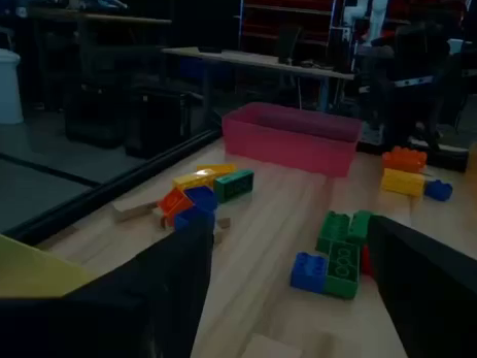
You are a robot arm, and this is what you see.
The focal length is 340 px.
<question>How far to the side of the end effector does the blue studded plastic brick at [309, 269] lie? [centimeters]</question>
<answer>right: 3.3</answer>
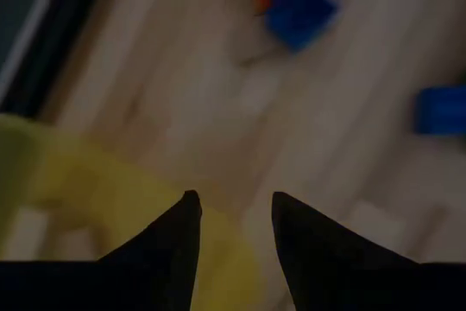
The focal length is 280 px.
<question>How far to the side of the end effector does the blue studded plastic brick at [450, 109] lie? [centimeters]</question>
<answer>right: 14.8</answer>
